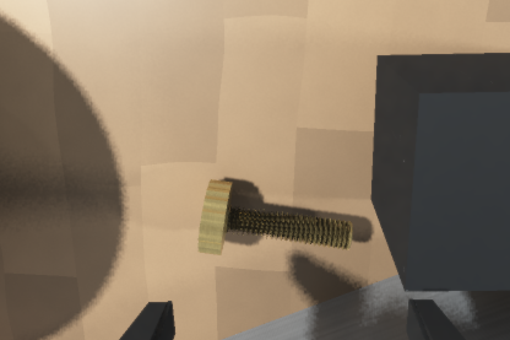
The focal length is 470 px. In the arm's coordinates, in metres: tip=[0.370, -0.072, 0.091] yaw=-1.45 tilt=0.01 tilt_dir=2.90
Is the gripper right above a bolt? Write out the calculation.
Bolt: at (262, 224)
Going straight down, the gripper lands at: (289, 217)
Error right in the picture: about -0.010 m
Error up in the picture: about -0.001 m
Picture right, in the arm's axes = (cos(yaw), sin(yaw)) = (cos(-1.45), sin(-1.45)) = (0.121, -0.993)
Picture up, in the arm's axes = (-sin(yaw), cos(yaw)) = (0.993, 0.121)
Move = error right * picture right + error up * picture up = -0.010 * (0.121, -0.993) + (-0.001) * (0.993, 0.121) = (-0.002, 0.010) m
Target = tip + move = (0.370, -0.072) + (-0.002, 0.010) = (0.368, -0.062) m
Distance to move = sqrt((-0.002)^2 + 0.010^2) = 0.010 m
Lined up (within 0.02 m)? 0.010 < 0.02, so yes
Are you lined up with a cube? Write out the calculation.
Cube: at (504, 170)
Going straight down, the gripper lands at: (289, 217)
Error right in the picture: about 0.059 m
Error up in the picture: about 0.039 m
Picture right, in the arm's axes = (cos(yaw), sin(yaw)) = (cos(-1.45), sin(-1.45)) = (0.121, -0.993)
Picture up, in the arm's axes = (-sin(yaw), cos(yaw)) = (0.993, 0.121)
Move = error right * picture right + error up * picture up = 0.059 * (0.121, -0.993) + 0.039 * (0.993, 0.121) = (0.046, -0.054) m
Target = tip + move = (0.370, -0.072) + (0.046, -0.054) = (0.416, -0.126) m
Distance to move = sqrt(0.046^2 + (-0.054)^2) = 0.071 m
Lined up (within 0.02 m)? 0.071 >= 0.02, so no
